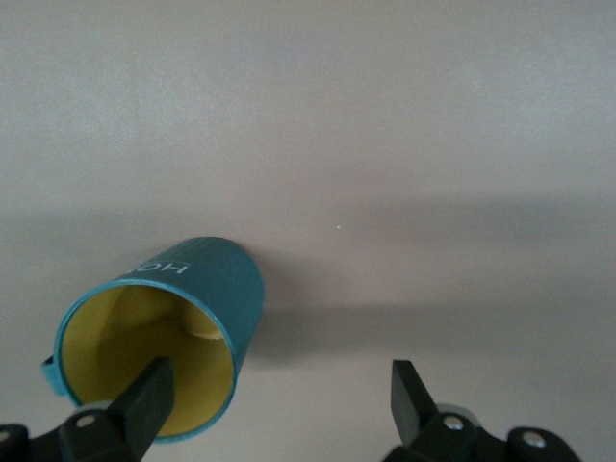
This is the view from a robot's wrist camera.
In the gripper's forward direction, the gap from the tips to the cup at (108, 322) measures 0.040 meters.
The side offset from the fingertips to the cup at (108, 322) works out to 0.099 meters left.
